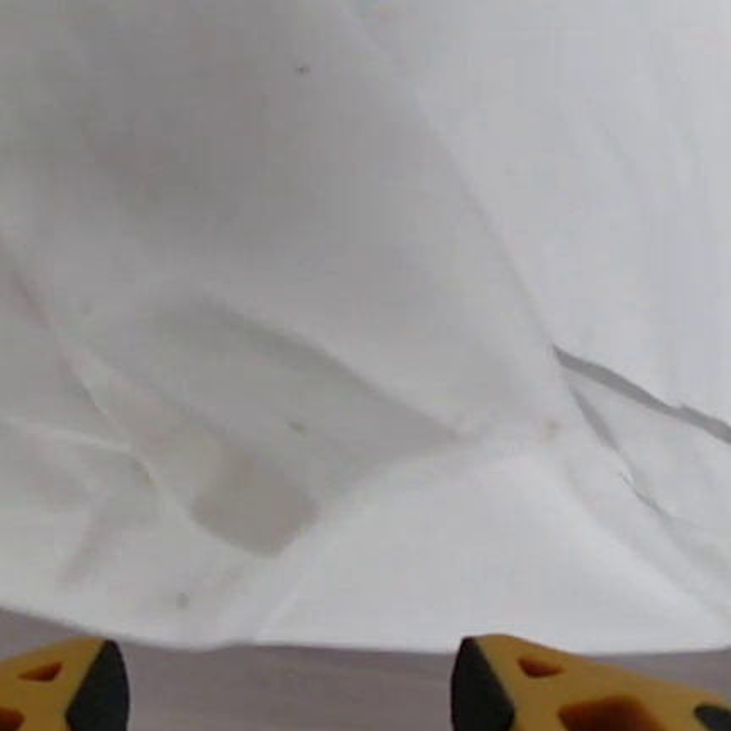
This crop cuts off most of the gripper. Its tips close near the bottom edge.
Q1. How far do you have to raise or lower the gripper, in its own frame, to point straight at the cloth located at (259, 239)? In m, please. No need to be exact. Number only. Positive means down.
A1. -0.03

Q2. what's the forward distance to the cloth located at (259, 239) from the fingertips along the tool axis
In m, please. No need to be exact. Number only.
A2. 0.10

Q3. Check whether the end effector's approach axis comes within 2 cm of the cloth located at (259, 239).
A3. No

